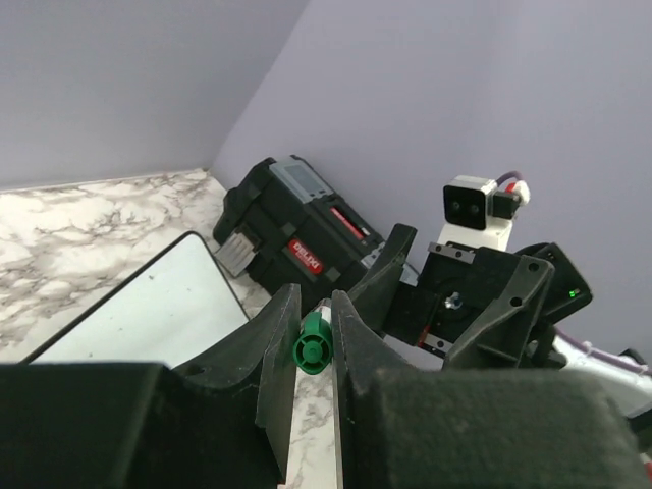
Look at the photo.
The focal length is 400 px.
1. camera to the point at (328, 210) distance pls
roughly 79.4 cm
2. how far away is the point at (310, 226) from the camera in this shot
roughly 74.6 cm
3. Is it the point at (44, 123) or the point at (242, 293) that's closer to the camera?
the point at (44, 123)
4. Quick one: depth of the point at (199, 30)?
roughly 67.9 cm
5. Compute the norm of the vector from the point at (100, 183) to the point at (540, 201).
roughly 83.9 cm
6. What's the distance from my viewpoint to the point at (540, 201)?
roughly 75.1 cm
7. In this picture, how far from the camera is the point at (100, 183)?
roughly 75.7 cm
8. How far do you reckon the point at (199, 30) is from the point at (328, 210)?
roughly 39.0 cm
